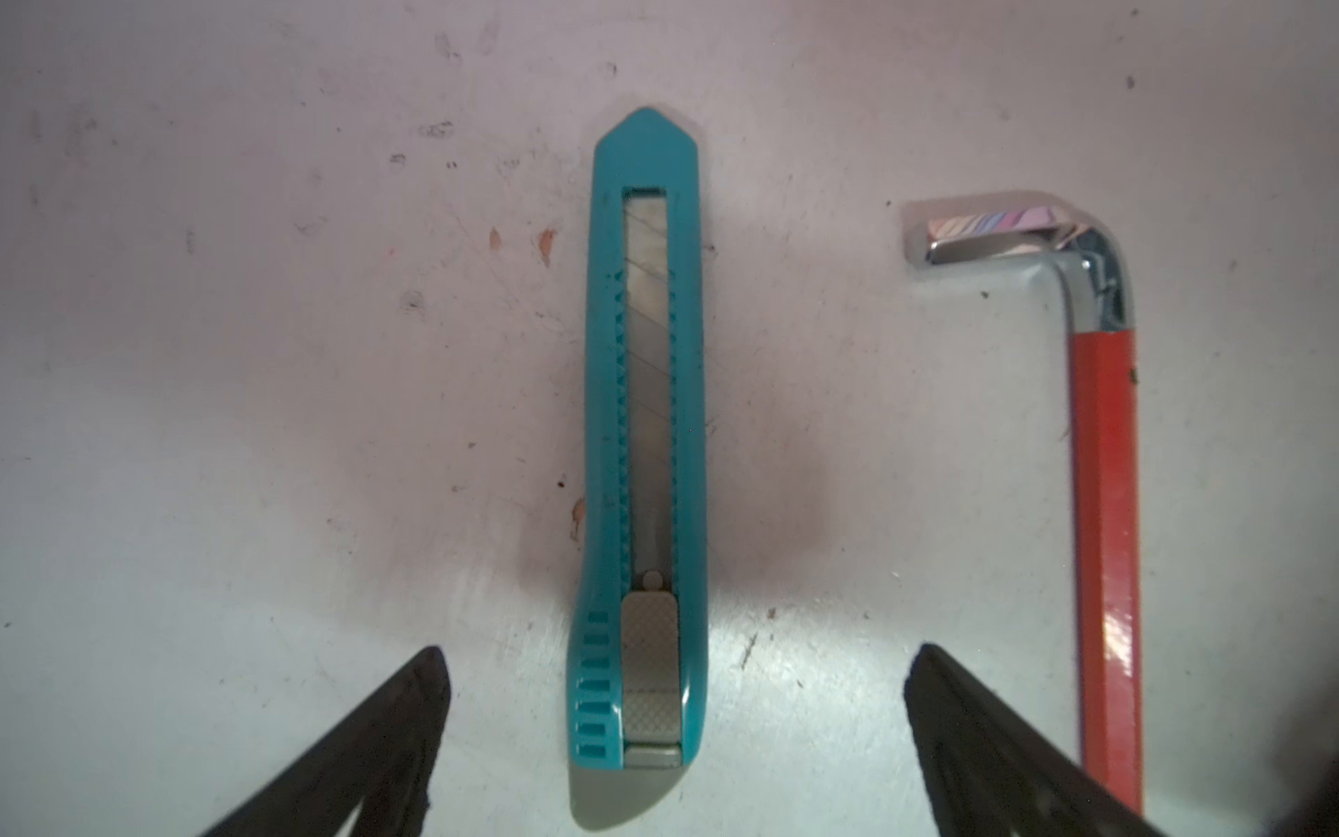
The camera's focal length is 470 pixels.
Question: Longest side of the teal utility knife — how long?
Answer: 14.3 centimeters

Question: Do you know how wide the teal utility knife is?
Answer: 2.8 centimeters

Question: Depth to the teal utility knife, please.
Answer: 10.9 centimeters

